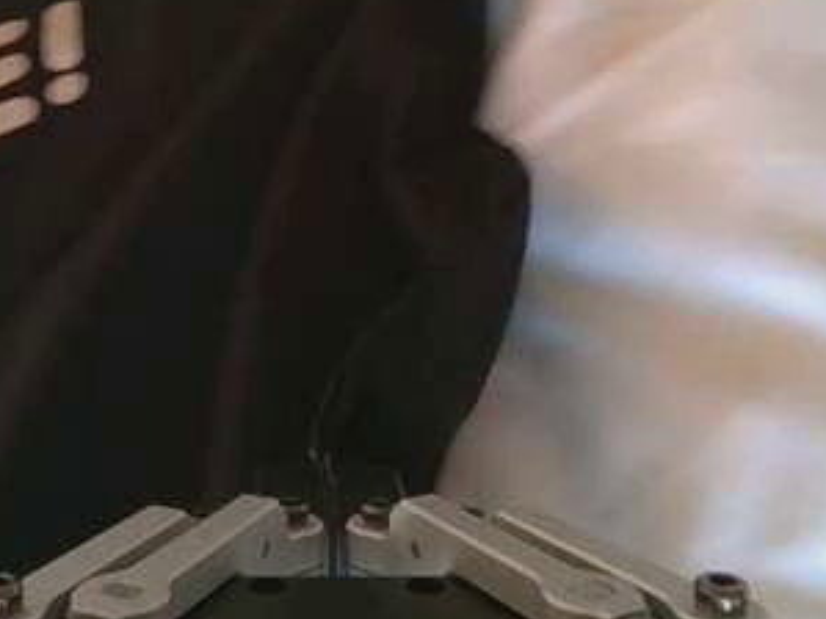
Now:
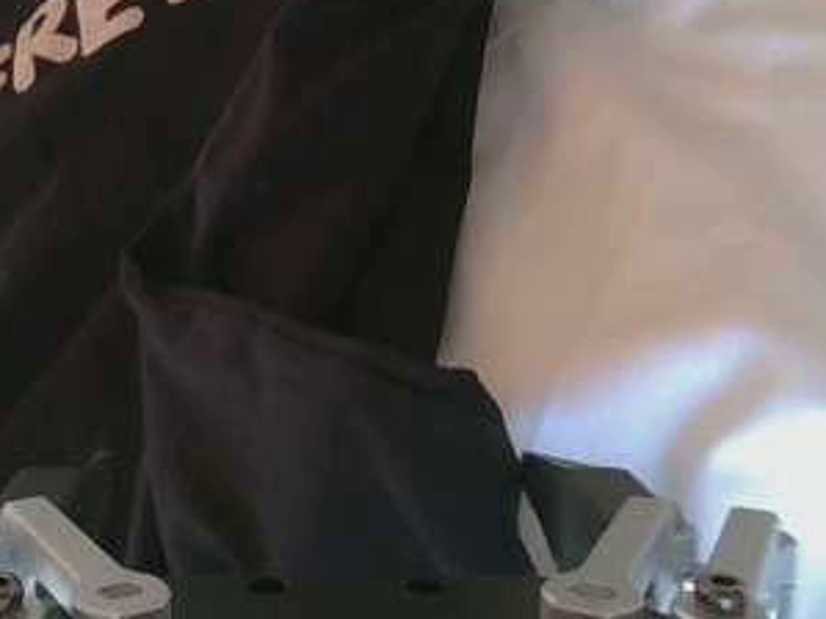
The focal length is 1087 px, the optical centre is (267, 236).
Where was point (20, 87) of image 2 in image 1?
out of view
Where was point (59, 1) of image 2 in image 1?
out of view
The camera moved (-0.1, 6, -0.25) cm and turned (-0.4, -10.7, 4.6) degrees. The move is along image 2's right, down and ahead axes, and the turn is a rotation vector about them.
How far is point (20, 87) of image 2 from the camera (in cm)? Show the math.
Same point in image 1: out of view, so can't triangulate
Estimated depth ≈ 45.7 cm
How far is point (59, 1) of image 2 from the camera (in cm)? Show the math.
Same point in image 1: out of view, so can't triangulate
Estimated depth ≈ 47.4 cm
